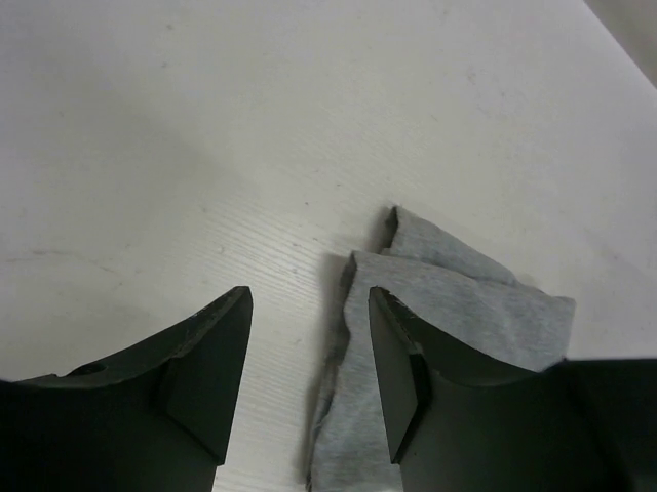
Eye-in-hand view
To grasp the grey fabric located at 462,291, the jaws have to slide right.
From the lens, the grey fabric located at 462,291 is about 11.6 inches away.
